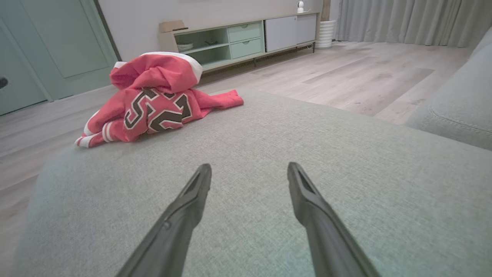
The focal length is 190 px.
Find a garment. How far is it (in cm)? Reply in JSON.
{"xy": [156, 103], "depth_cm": 27.4}
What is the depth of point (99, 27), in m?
2.044
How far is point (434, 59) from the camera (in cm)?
178.8
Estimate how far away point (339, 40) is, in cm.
326.8
